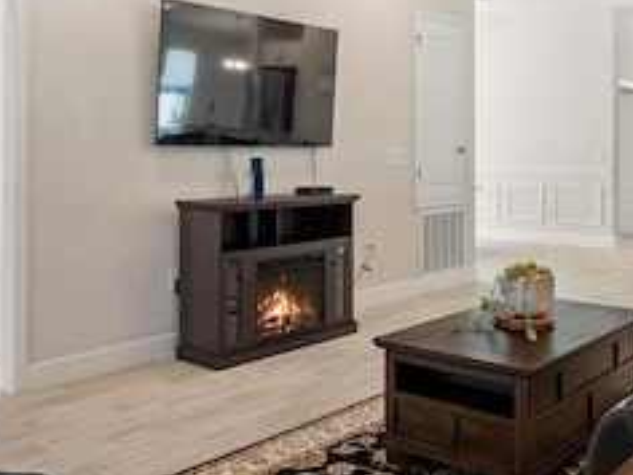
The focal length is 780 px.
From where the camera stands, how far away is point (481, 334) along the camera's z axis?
296 centimetres

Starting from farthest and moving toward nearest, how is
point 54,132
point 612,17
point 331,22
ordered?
point 612,17, point 331,22, point 54,132

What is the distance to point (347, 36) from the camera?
17.8 feet

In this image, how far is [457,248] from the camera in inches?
260

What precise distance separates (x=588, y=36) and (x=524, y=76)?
38.7 inches

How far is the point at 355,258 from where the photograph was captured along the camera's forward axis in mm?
5566

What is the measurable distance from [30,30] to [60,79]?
27 cm

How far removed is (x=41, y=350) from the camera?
400cm

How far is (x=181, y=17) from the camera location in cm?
426

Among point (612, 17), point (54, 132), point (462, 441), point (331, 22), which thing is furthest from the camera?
point (612, 17)

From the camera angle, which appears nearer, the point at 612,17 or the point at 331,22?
the point at 331,22

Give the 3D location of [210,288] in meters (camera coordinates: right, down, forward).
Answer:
(-0.56, 0.25, 4.31)

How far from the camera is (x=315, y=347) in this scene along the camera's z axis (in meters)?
4.68

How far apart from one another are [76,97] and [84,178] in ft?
1.37

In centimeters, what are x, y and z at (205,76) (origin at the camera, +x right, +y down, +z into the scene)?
(-63, -94, 444)

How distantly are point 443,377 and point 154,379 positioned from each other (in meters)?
1.75

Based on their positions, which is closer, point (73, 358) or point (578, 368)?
point (578, 368)

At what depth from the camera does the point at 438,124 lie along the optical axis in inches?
249

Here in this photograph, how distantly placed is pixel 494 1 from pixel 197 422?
691cm

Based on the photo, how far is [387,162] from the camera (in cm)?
585

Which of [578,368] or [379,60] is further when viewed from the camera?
[379,60]

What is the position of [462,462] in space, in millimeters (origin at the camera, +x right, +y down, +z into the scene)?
(504, 749, 2701)

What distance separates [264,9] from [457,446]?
3.14 meters
